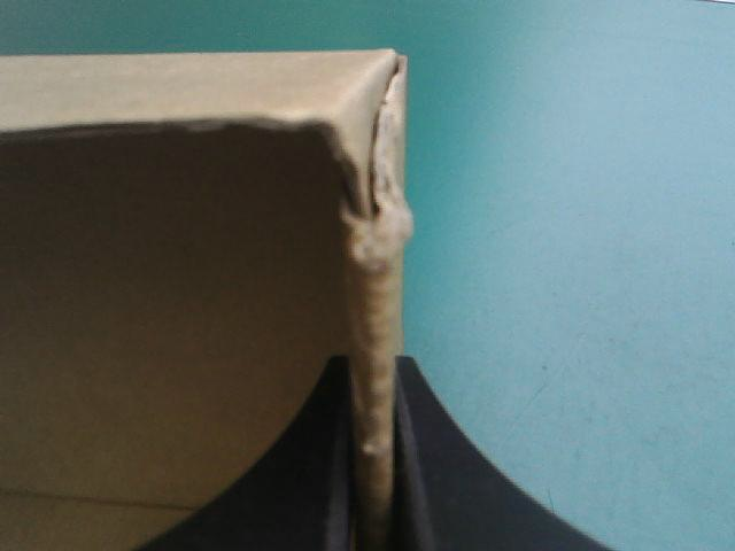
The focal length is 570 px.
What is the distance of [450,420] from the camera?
0.303 ft

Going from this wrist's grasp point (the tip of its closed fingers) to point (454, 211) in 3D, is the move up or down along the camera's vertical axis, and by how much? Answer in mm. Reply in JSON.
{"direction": "up", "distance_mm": 52}

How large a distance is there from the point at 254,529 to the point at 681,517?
0.211 metres

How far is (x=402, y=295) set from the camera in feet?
0.913

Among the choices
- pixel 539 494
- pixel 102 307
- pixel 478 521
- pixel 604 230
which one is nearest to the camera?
pixel 478 521

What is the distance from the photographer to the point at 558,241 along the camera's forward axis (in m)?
0.285

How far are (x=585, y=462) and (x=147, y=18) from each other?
16.64 inches

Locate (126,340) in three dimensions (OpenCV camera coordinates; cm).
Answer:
(-7.3, 2.8, 17.5)

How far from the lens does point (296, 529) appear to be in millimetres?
62

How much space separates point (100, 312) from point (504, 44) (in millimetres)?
304

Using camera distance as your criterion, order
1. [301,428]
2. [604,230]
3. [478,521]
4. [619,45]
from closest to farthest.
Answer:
[478,521], [301,428], [604,230], [619,45]

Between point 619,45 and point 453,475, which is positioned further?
point 619,45

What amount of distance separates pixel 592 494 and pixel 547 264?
104 mm

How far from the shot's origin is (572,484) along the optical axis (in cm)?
22.4

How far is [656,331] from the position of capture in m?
0.254

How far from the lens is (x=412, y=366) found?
0.112 meters

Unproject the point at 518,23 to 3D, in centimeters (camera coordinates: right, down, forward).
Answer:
(10.2, -15.1, 38.3)

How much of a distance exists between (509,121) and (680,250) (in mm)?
117

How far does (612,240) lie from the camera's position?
28.2cm

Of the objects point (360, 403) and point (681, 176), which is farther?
point (681, 176)

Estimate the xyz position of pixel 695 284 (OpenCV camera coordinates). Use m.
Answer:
(0.152, 0.016, 0.264)

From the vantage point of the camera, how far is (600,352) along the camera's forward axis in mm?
252

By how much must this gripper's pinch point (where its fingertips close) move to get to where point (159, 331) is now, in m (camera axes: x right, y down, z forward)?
(-0.064, -0.007, 0.051)

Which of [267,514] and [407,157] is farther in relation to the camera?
[407,157]

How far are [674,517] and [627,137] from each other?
0.194 m

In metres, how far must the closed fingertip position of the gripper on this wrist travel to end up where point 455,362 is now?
0.142

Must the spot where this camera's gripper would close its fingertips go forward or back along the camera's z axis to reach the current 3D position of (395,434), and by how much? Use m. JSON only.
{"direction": "back", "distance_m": 0.033}
